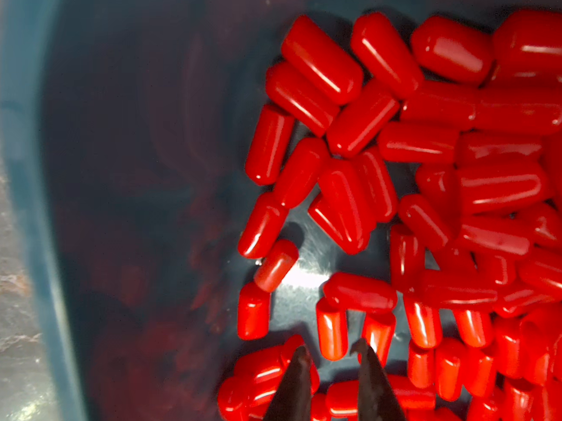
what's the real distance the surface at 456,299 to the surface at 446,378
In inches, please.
About 1.7 in, straight-line.

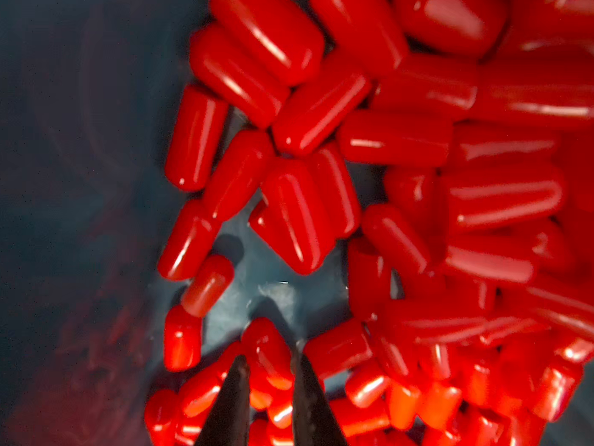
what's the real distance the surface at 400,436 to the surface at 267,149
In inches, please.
About 4.8 in, straight-line.

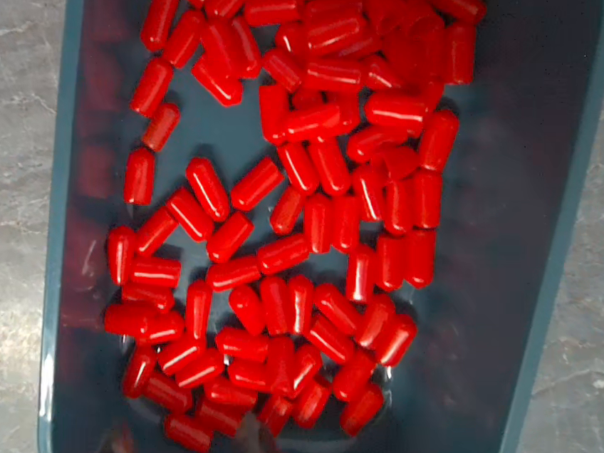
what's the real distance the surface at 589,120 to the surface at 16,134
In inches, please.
About 8.4 in, straight-line.

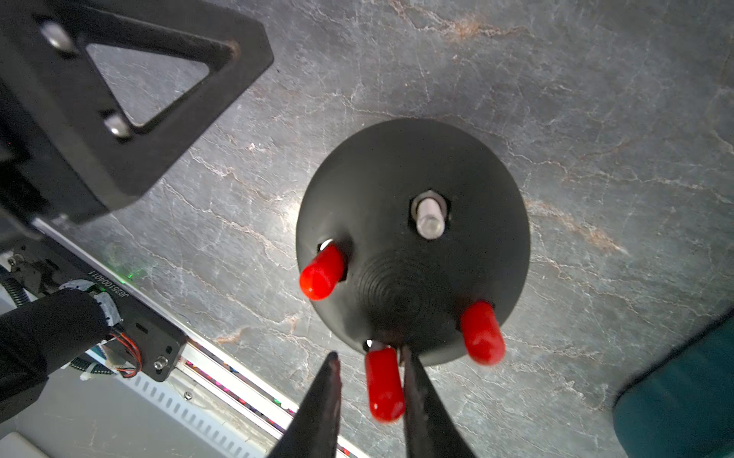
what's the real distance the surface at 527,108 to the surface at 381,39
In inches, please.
About 4.2 in, straight-line.

